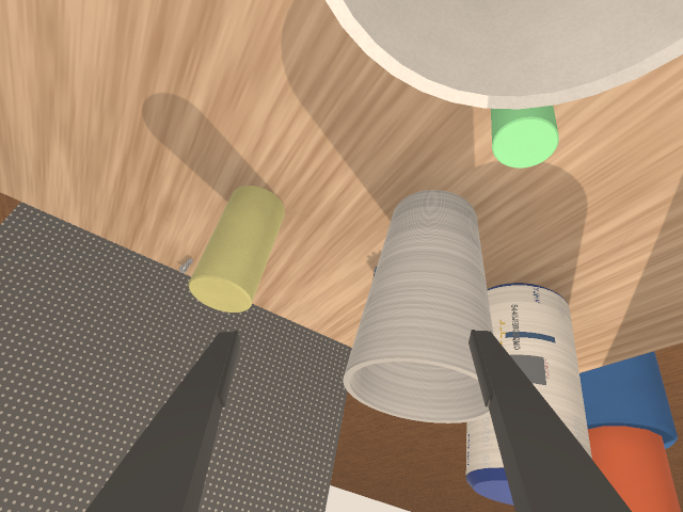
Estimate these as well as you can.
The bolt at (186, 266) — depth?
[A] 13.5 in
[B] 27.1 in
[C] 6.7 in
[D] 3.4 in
[A] 13.5 in
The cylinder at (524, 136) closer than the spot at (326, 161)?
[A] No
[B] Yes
[B] Yes
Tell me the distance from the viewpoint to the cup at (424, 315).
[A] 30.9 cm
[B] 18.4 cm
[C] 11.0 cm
[B] 18.4 cm
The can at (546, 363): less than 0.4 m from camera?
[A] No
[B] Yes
[B] Yes
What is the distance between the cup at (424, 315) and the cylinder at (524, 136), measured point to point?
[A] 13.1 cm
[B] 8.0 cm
[B] 8.0 cm
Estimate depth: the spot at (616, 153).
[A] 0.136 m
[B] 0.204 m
[B] 0.204 m
